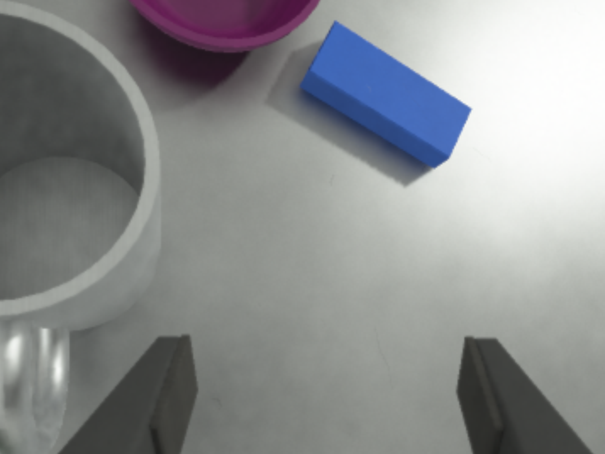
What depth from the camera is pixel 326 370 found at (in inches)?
9.14

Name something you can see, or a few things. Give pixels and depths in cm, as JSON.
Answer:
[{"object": "block", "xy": [385, 95], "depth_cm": 24.5}]

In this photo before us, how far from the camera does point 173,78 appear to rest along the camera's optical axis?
0.24 m

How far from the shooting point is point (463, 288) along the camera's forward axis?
0.25 meters

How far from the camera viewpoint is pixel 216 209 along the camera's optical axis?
235 millimetres

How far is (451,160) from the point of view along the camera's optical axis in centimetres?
26.4

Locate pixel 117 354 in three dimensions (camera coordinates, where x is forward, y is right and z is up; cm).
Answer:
(21.6, -6.8, -4.7)

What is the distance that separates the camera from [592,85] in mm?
290

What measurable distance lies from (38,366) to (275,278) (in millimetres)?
91

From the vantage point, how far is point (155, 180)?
131 millimetres

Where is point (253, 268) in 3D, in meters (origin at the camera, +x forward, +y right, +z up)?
(0.234, -0.019, -0.017)

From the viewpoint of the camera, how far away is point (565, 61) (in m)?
0.29
